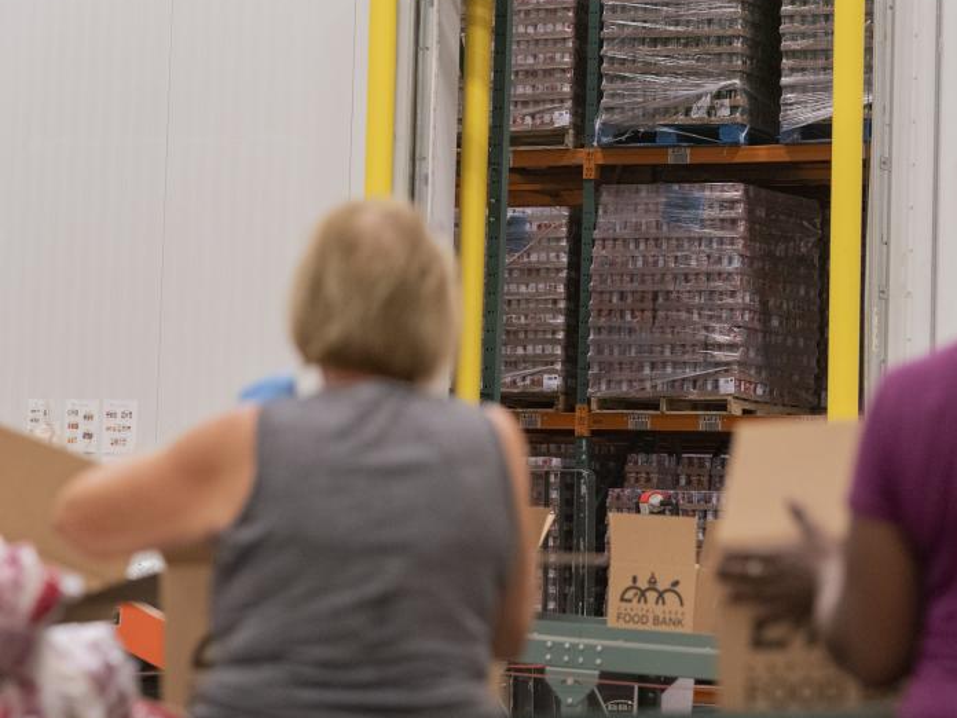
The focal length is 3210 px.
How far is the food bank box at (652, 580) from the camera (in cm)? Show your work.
Edge pixels: (652, 514), (652, 630)
Real span: about 33.6 cm
Span in the image = 630 - 514 = 116 px
Distance from the camera = focal length * real span / span in the image = 3210 * 33.6 / 116 = 929.8 cm
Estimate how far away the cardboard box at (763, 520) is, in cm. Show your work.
Edge pixels: (785, 419), (792, 708)
Real span: about 36.2 cm
Span in the image = sqrt((792 - 785)^2 + (708 - 419)^2) = 289 px
Distance from the camera = focal length * real span / span in the image = 3210 * 36.2 / 289 = 402.1 cm
